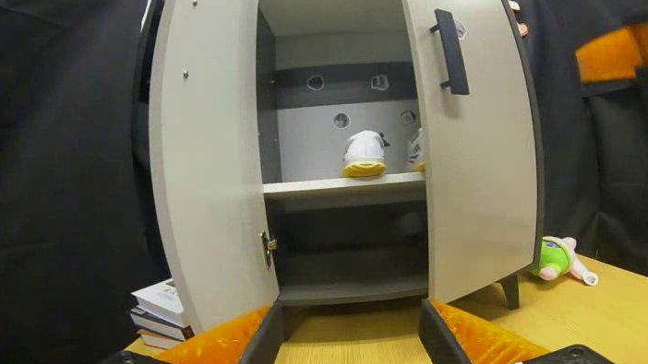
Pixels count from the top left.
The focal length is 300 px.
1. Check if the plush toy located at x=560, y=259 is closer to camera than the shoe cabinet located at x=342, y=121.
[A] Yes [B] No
[A]
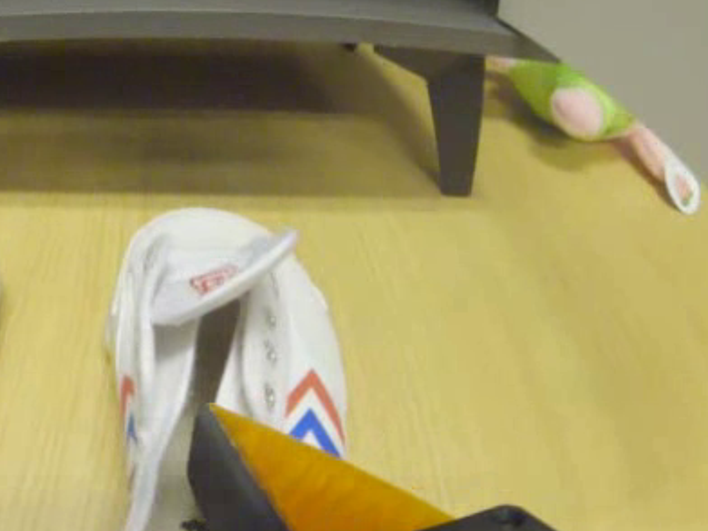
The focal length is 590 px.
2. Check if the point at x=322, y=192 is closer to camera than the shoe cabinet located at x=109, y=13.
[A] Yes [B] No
[B]
